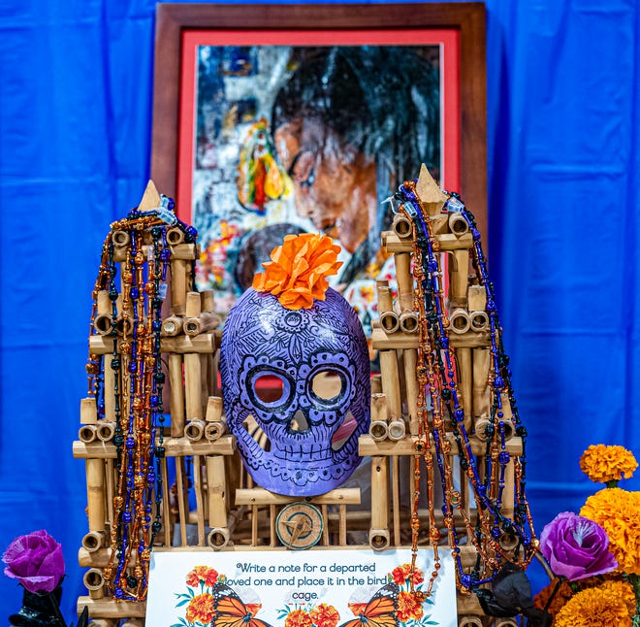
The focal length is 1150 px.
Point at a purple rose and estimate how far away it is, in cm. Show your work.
Pixel: (576, 547)
Edge pixels: (544, 528), (612, 569)
Span in the image = sqrt((612 - 544)^2 + (569 - 528)^2) = 79 px
Physical span ≈ 7.3 cm
Distance = focal length * physical span / span in the image = 1150 * 7.3 / 79 = 106.3 cm
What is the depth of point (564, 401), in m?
1.407
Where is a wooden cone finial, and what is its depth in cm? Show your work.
Pixel: (430, 192)
Edge pixels: (421, 166), (436, 214)
Span in the image = sqrt((436 - 421)^2 + (214 - 166)^2) = 50 px
Physical span ≈ 4.9 cm
Distance = focal length * physical span / span in the image = 1150 * 4.9 / 50 = 112.7 cm
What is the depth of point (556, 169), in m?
1.409
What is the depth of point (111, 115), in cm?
144.4
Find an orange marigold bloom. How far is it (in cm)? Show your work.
Pixel: (300, 270)
Edge pixels: (258, 291), (333, 243)
Span in the image = sqrt((333 - 258)^2 + (291 - 243)^2) = 89 px
Physical span ≈ 8.8 cm
Distance = focal length * physical span / span in the image = 1150 * 8.8 / 89 = 113.7 cm
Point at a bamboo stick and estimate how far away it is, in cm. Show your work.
Pixel: (410, 446)
Edge pixels: (358, 446), (521, 446)
Span in the image = 521 - 358 = 163 px
Physical span ≈ 16.0 cm
Distance = focal length * physical span / span in the image = 1150 * 16.0 / 163 = 112.9 cm
